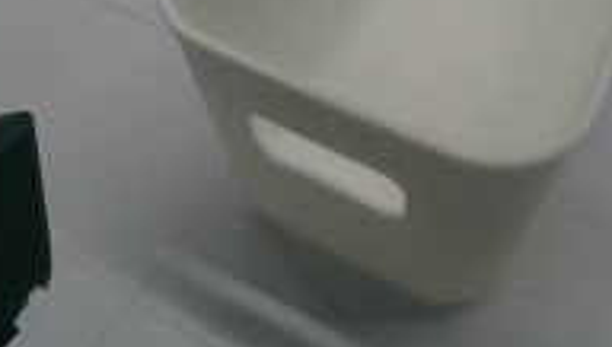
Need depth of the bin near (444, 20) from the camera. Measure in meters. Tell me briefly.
Looks like 0.27 metres.

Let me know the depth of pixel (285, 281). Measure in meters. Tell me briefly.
0.22 metres, roughly.

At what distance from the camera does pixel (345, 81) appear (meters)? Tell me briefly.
Roughly 0.25 metres.

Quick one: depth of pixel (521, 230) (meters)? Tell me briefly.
Estimated at 0.17 metres.

